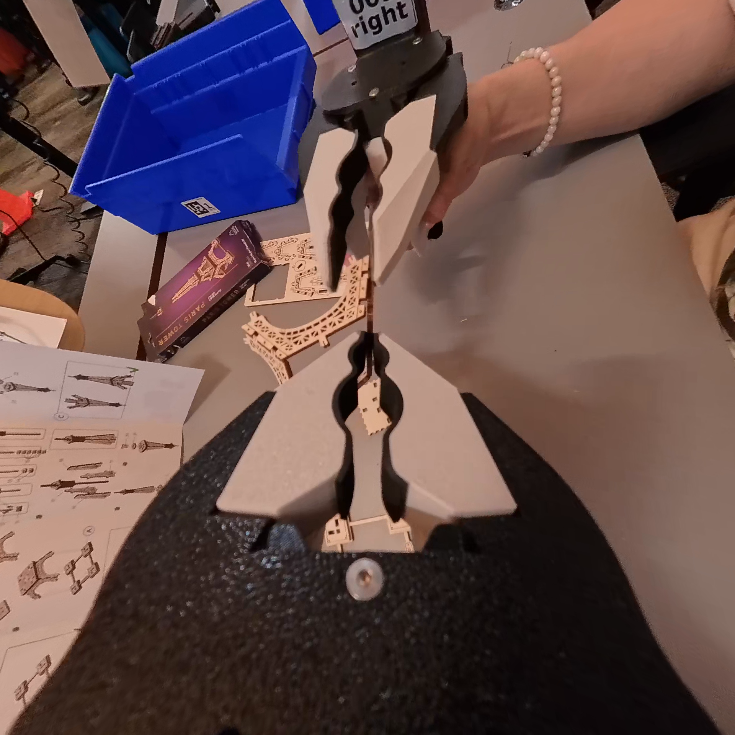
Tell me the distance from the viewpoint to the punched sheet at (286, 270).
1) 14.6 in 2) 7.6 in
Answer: 1
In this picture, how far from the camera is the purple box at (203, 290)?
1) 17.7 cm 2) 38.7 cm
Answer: 2
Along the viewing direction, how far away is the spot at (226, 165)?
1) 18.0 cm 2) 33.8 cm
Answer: 2
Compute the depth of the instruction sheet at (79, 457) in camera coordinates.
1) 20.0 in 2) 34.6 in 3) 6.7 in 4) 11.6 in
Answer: 4
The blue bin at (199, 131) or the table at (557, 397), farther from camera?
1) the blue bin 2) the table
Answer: 1
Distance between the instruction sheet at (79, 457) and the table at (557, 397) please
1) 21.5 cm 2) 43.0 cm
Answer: 2
